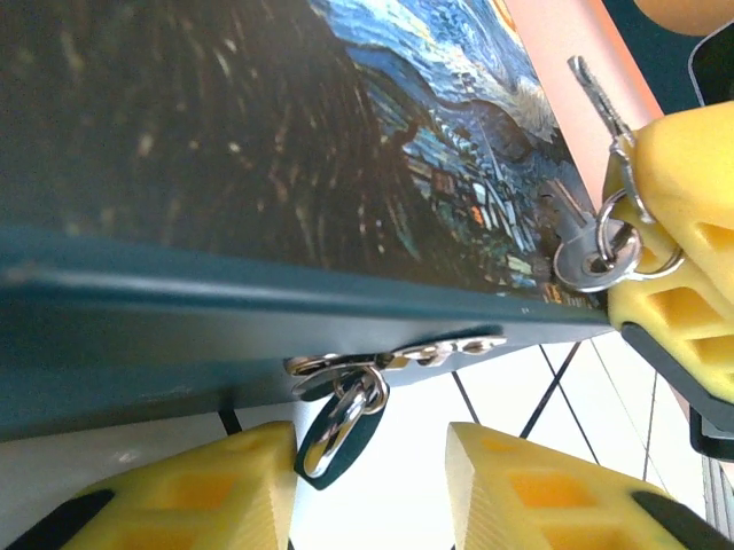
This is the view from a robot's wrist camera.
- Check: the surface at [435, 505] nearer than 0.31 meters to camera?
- Yes
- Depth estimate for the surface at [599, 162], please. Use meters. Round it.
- 0.53 meters
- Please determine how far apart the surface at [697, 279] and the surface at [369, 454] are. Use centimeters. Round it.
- 9 centimeters
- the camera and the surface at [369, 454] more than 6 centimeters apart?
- Yes
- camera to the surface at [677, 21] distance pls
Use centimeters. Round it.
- 47 centimeters
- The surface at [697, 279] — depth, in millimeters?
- 77 millimeters
